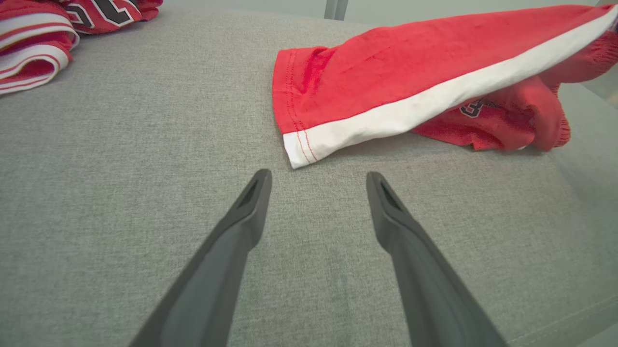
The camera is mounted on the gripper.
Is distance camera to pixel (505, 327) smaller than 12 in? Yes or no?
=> yes
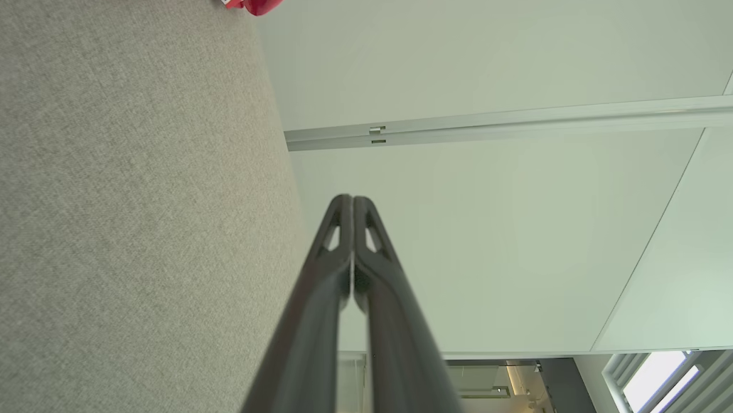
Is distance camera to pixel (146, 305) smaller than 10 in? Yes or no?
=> yes
